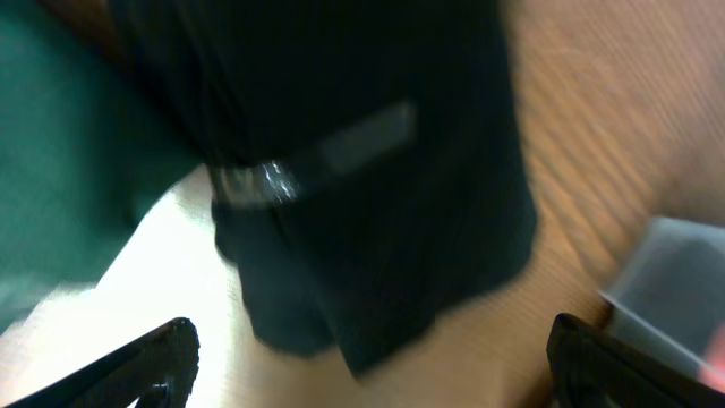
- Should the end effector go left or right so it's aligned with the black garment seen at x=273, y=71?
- left
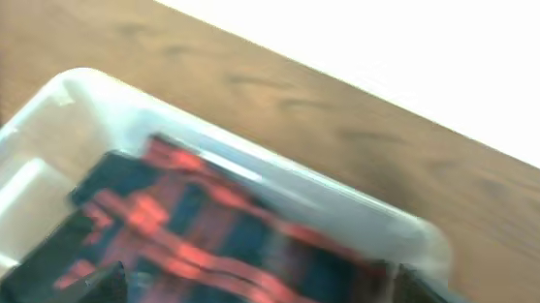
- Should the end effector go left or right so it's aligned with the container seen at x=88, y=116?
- left
